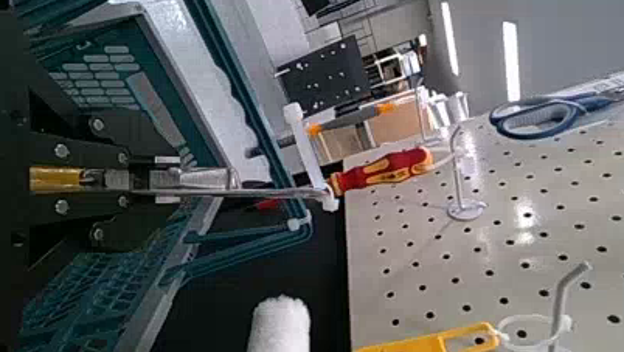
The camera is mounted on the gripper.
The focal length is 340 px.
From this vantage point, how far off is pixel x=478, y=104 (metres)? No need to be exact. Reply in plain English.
Somewhere near 4.7 m.
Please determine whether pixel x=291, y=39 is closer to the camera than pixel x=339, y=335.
nope
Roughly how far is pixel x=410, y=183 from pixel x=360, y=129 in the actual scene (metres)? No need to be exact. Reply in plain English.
Straight line: 4.8 m.
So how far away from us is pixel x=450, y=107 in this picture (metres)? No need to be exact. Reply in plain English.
Roughly 4.7 m from the viewpoint.
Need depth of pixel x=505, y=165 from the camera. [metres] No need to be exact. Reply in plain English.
Approximately 0.4 m.
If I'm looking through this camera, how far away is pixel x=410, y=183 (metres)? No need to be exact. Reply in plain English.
The camera is 0.4 m from pixel x=410, y=183.
